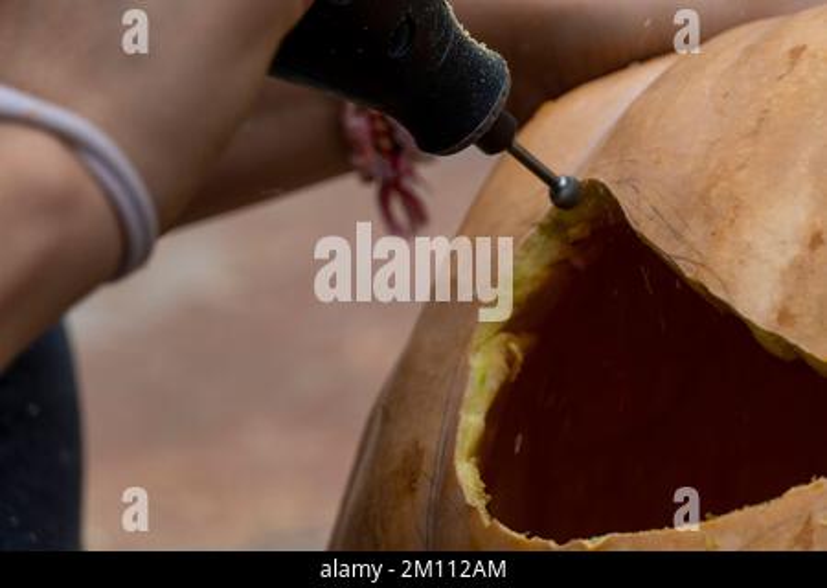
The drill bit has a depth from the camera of 69.4 centimetres.
